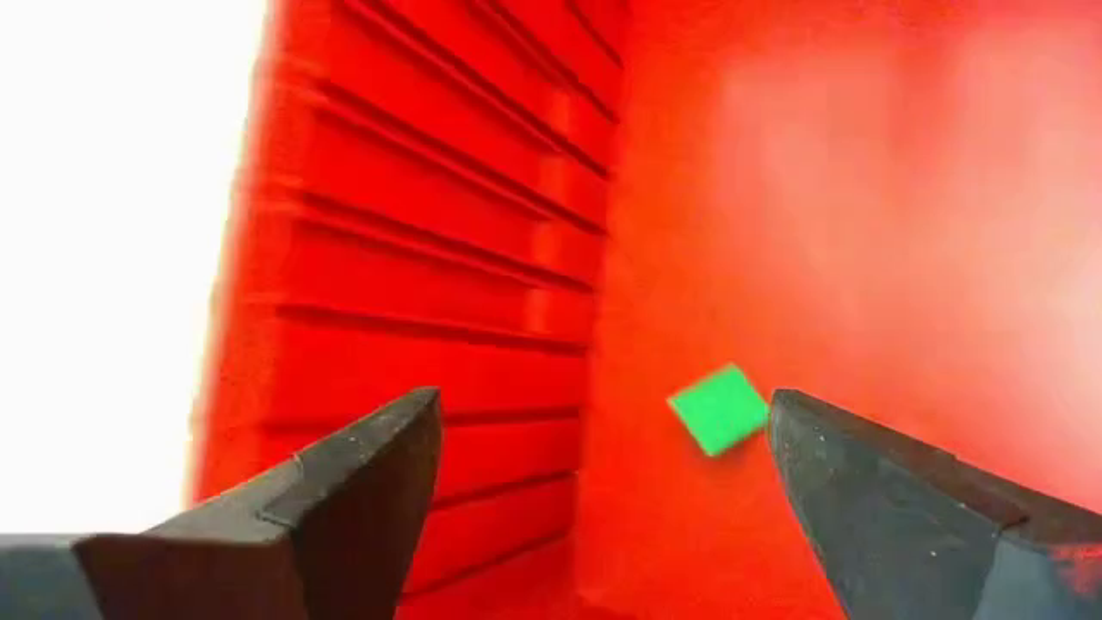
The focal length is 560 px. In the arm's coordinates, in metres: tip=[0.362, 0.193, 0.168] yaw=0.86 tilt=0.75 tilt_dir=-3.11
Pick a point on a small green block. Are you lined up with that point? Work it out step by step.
Small green block: pixel (720, 407)
Going straight down, the gripper lands at: (782, 413)
Error right in the image ≈ -0.025 m
Error up in the image ≈ 0.003 m
Image right, in the arm's axes = (cos(yaw), sin(yaw)) = (cos(0.86), sin(0.86)) = (0.652, 0.758)
Image up, in the arm's axes = (-sin(yaw), cos(yaw)) = (-0.758, 0.652)
Move = error right · image right + error up · image up = -0.025 · (0.652, 0.758) + 0.003 · (-0.758, 0.652) = (-0.019, -0.017) m
Goal = tip + move = (0.362, 0.193) + (-0.019, -0.017) = (0.343, 0.176) m
Length of the move = √((-0.019)² + (-0.017)²) = 0.025 m
Lined up (within 0.02 m)? 0.025 ≥ 0.02, so no
